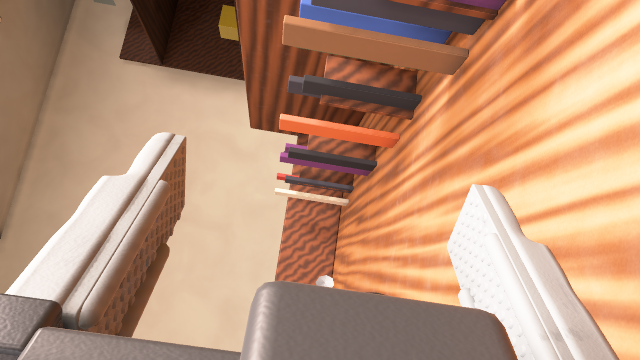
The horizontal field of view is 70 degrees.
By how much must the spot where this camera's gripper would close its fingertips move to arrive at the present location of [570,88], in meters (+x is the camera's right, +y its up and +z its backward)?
(0.250, 0.097, -0.304)

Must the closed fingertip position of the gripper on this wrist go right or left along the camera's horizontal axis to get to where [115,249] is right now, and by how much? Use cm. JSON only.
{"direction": "left", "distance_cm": 4.6}

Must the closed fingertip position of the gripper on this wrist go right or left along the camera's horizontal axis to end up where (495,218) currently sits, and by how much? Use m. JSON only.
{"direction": "right", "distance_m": 0.051}

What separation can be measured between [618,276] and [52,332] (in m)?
0.400

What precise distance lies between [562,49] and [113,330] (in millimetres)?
519

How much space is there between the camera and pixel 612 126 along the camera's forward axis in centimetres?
39.2

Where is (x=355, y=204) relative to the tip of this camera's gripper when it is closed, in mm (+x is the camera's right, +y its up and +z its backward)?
(131, -87, -1560)

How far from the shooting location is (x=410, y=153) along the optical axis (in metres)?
1.042

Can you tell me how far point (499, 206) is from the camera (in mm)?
143

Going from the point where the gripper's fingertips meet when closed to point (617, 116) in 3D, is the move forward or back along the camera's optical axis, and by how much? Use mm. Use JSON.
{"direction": "forward", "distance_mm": 229}

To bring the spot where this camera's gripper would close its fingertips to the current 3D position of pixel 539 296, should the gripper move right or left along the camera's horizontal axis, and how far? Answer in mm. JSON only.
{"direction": "right", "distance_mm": 51}

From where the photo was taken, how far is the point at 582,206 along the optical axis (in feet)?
1.358

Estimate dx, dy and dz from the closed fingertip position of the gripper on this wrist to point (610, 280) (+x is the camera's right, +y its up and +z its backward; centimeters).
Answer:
(22.9, -7.5, -20.7)

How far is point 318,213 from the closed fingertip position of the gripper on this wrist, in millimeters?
1935

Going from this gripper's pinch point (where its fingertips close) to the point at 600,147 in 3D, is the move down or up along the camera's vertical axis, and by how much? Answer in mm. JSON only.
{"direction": "up", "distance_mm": 33}

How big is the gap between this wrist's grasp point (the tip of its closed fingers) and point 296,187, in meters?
1.950

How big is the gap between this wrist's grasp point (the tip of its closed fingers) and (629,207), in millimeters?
312

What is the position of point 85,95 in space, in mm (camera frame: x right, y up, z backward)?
(-1866, 673, -3656)

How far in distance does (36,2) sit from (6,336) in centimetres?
401.8

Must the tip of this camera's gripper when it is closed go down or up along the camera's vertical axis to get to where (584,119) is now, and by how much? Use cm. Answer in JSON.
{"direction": "up", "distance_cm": 6.2}
